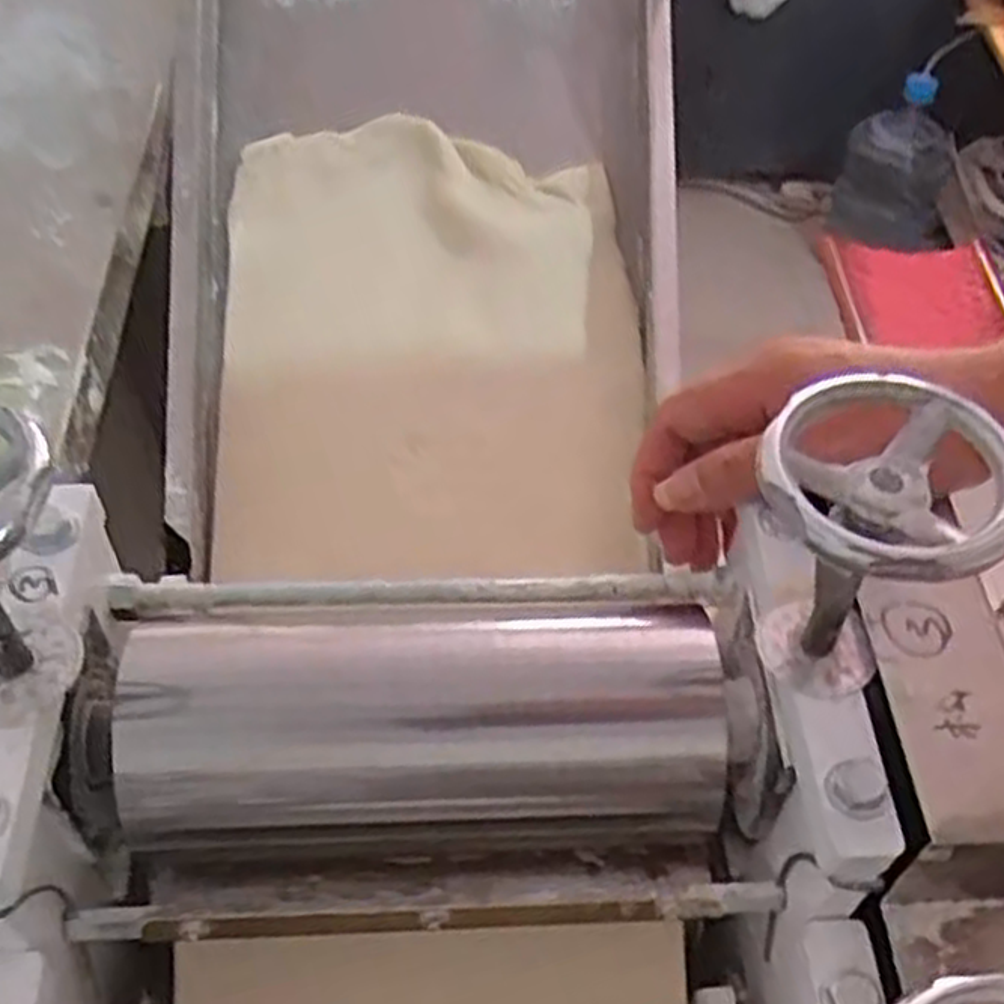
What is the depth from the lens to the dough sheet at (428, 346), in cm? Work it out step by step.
Opposite edges: (416, 116), (416, 579)
Real size across the view ≈ 26.9 cm
Size in the image = 579 − 116 = 463 px
Focal length ≈ 1090 px
Distance = focal length × real size / size in the image = 1090 × 26.9 / 463 = 63.3 cm
